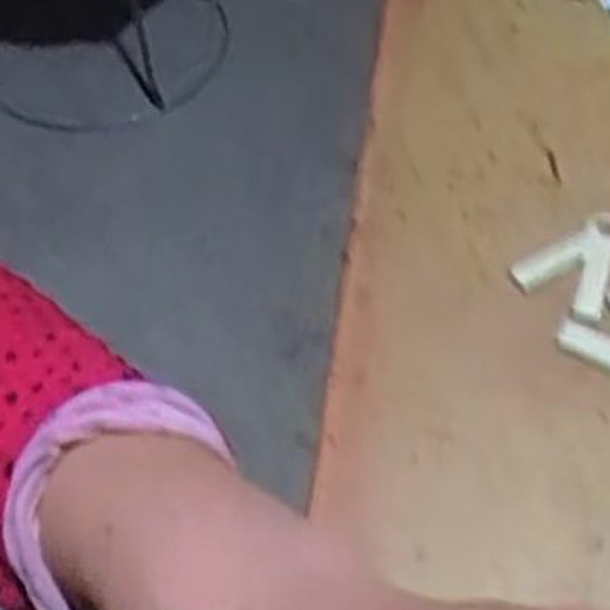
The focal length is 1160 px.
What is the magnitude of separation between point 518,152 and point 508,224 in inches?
1.40

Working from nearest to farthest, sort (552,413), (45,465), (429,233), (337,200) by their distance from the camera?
(45,465) < (552,413) < (429,233) < (337,200)

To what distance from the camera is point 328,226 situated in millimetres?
1349

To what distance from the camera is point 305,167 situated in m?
1.380

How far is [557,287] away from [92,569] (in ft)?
0.578

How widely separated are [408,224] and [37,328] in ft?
0.432

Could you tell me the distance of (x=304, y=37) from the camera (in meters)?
1.411

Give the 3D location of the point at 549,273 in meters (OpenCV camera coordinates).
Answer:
(0.081, -0.011, 0.383)

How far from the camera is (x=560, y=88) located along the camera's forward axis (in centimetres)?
44.5

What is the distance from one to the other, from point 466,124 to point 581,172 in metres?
0.047

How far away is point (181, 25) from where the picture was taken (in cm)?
148.3

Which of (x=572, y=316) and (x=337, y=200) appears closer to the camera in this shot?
(x=572, y=316)

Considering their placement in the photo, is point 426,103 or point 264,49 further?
point 264,49

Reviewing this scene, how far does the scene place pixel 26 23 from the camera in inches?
63.77

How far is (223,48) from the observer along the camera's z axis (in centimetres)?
146.3

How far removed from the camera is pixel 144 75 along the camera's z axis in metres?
1.468

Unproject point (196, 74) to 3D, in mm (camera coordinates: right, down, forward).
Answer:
(-139, -297, 1472)

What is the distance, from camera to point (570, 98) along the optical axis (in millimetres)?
439

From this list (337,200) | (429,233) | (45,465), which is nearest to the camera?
(45,465)

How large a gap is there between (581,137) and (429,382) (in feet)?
0.403

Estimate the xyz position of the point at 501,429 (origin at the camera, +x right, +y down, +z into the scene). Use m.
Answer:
(0.059, 0.037, 0.348)

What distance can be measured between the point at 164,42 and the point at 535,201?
3.735 ft
